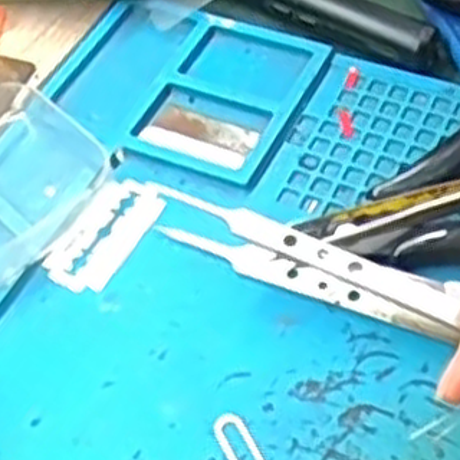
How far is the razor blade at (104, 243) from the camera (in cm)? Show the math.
Edges: (144, 186), (61, 286)
Actual size ≈ 4.1 cm
Size in the image = √((144 - 61)² + (286 - 186)²) = 130 px
Focal length ≈ 990 px
Distance from the camera = focal length × actual size / size in the image = 990 × 4.1 / 130 = 31.2 cm
